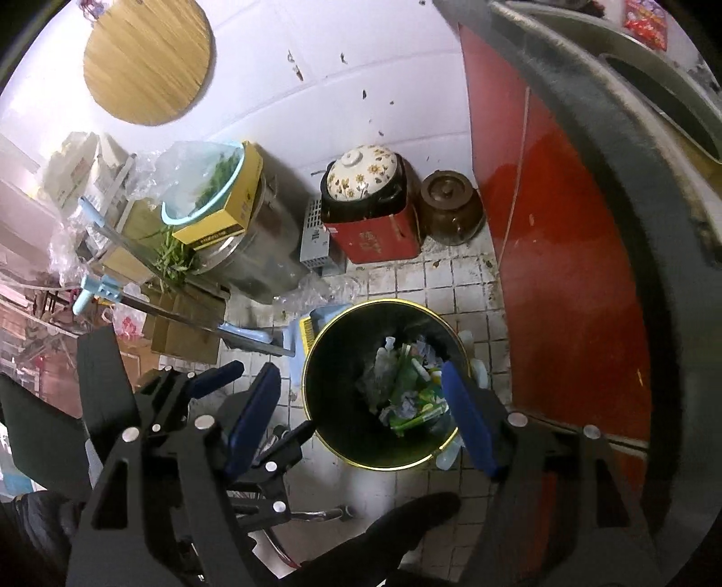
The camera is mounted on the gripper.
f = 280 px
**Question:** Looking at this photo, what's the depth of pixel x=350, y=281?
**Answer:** 1002 millimeters

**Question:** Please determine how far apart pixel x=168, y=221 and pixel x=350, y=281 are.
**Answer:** 653 millimeters

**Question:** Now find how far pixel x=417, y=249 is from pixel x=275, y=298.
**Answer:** 550 millimeters

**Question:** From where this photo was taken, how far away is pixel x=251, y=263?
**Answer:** 842 millimeters

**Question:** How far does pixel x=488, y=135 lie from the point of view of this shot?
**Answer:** 513 millimeters

